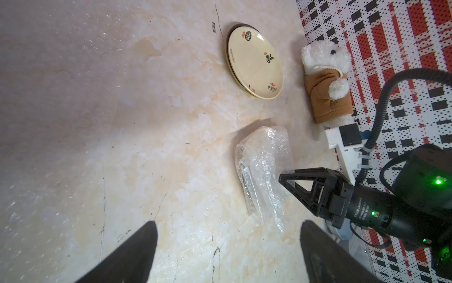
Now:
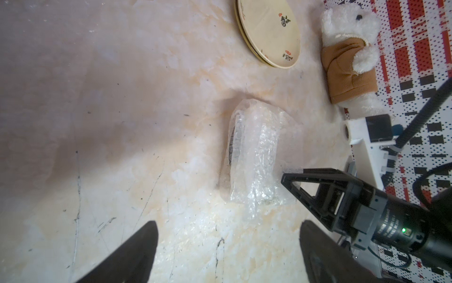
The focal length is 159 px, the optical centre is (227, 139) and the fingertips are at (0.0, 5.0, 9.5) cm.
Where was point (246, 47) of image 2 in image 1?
[236, 83]
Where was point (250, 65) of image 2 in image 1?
[240, 97]
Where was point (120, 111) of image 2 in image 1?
[135, 144]
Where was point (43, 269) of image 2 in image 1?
[77, 271]
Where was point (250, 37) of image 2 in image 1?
[238, 76]
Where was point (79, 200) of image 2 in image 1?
[104, 216]
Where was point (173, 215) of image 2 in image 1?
[176, 227]
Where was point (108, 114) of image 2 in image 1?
[126, 146]
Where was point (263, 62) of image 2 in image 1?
[251, 94]
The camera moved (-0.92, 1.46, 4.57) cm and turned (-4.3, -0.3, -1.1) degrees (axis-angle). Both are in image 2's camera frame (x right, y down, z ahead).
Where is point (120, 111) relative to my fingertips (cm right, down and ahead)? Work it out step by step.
Match in image 1: (135, 144)
Lens distortion: small, but non-square pixels can throw off triangulation
Estimated depth: about 15.9 cm
Right of the camera = (x - centre x) * depth / focal length = (120 - 227) * 15.9 / 159 = -10.7 cm
Down from the camera = (y - centre y) * depth / focal length = (111 - 139) * 15.9 / 159 = -2.8 cm
From the fingertips = (right, down, depth) - fingertips = (-10.7, -2.8, 15.9) - (0.0, 5.0, 9.5) = (-10.7, -7.8, 6.4) cm
Between the fingers? no
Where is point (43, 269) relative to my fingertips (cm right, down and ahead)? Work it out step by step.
Match in image 1: (77, 271)
Lens distortion: small
Without the rotation = (77, 271) rotated by (4.3, 0.3, 1.1) degrees = (85, 249)
Parallax in x = 85 - 43 = 42 px
Pixels from centre = 85 - 227 = -142 px
Depth = (focal length * move right - pixels from centre * move ahead) / parallax = (159 * (-0.92) - (-142) * 4.57) / 42 = (-146.28 - (-648.94)) / 42 = 502.66 / 42 = 12.0 cm
Right of the camera: about -14.0 cm
Down from the camera: about 9.2 cm
From the fingertips = (right, down, depth) - fingertips = (-14.0, 9.2, 12.0) - (0.0, 5.0, 9.5) = (-14.0, 4.2, 2.5) cm
Between the fingers? no
